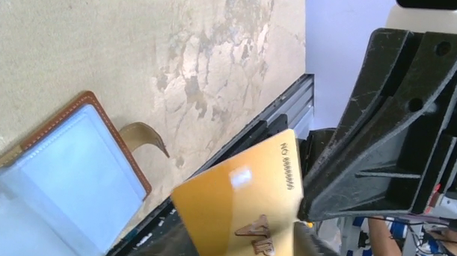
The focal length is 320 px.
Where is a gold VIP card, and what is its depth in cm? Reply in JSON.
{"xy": [237, 203], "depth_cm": 12.7}
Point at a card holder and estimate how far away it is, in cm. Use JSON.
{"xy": [34, 222], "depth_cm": 18.5}
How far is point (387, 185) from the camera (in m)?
0.190
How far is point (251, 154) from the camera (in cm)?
12.1
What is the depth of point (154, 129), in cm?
28.1
